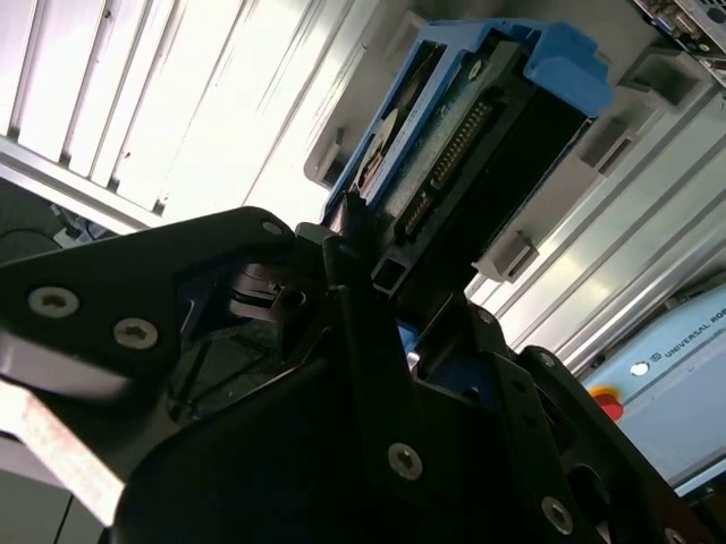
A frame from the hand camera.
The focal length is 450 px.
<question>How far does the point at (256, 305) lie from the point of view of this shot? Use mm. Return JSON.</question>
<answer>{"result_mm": 107}</answer>
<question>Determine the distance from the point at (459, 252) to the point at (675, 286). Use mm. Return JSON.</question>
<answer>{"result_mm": 407}</answer>
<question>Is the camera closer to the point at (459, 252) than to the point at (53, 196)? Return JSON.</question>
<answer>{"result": true}</answer>
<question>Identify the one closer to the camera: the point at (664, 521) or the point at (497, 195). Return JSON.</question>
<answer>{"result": "point at (664, 521)"}</answer>
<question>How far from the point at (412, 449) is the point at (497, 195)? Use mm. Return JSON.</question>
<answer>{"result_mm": 70}</answer>
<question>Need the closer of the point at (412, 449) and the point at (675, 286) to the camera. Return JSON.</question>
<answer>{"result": "point at (412, 449)"}</answer>
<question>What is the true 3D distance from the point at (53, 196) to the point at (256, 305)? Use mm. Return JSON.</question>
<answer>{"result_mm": 364}</answer>
